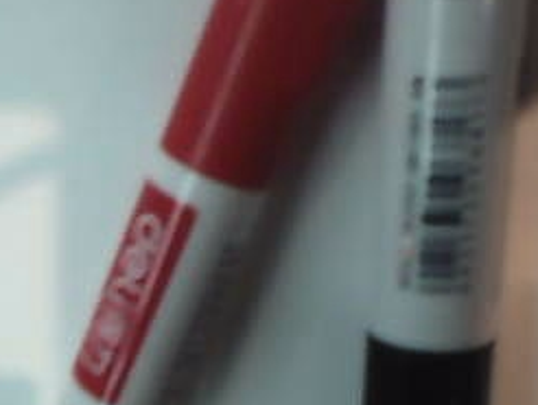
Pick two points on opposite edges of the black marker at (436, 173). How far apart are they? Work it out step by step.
Real size ≈ 1.3 cm
Edge pixels: (383, 170), (503, 177)
Size in pixels = √((503 − 383)² + (177 − 170)²) = 120 px
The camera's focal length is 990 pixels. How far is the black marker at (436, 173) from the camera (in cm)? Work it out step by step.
Distance from the camera = focal length × real size / size in pixels = 990 × 1.3 / 120 = 10.7 cm
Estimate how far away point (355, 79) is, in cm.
12.0
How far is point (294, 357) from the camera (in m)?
0.133
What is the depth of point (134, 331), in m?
0.123
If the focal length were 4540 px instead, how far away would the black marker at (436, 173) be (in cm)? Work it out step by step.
Distance from the camera = focal length × real size / size in pixels = 4540 × 1.3 / 120 = 49.2 cm
